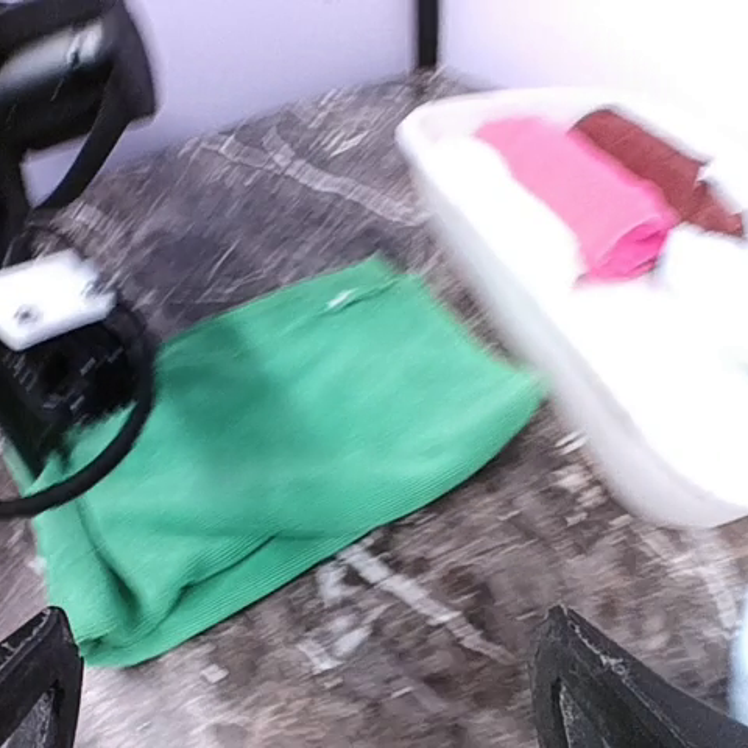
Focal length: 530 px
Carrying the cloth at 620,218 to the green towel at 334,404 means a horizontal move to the left in the frame.
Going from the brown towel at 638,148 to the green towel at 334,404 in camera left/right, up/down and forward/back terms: 24 cm to the left, 19 cm down and 6 cm back.
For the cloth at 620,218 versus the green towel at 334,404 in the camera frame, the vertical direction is up.
